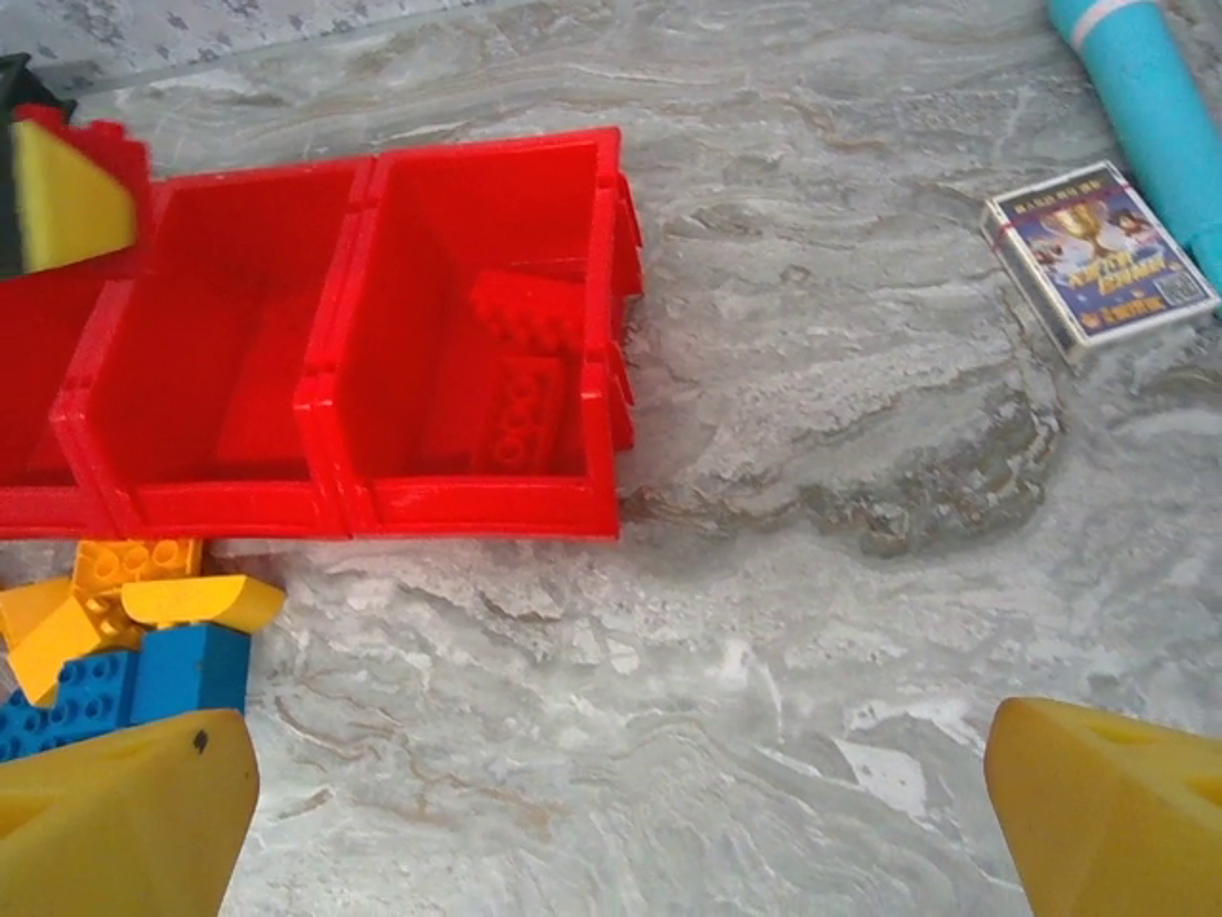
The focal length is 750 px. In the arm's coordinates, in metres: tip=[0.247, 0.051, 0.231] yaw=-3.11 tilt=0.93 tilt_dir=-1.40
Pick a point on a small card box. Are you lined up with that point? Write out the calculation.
Small card box: pixel (1098, 258)
Where the gripper would land if lowered vertically: (735, 808)
Gap right in the image ~ 0.183 m
Gap up in the image ~ 0.214 m
Image right, in the arm's axes = (cos(yaw), sin(yaw)) = (cos(-3.11), sin(-3.11)) = (-1.000, -0.032)
Image up, in the arm's axes = (-sin(yaw), cos(yaw)) = (0.032, -1.000)
Move = gap right * image right + gap up * image up = 0.183 * (-1.000, -0.032) + 0.214 * (0.032, -1.000) = (-0.176, -0.220) m
Target = tip + move = (0.247, 0.051) + (-0.176, -0.220) = (0.071, -0.169) m
Distance to move = sqrt((-0.176)**2 + (-0.220)**2) = 0.282 m
Lined up (within 0.02 m)? 0.282 >= 0.02, so no
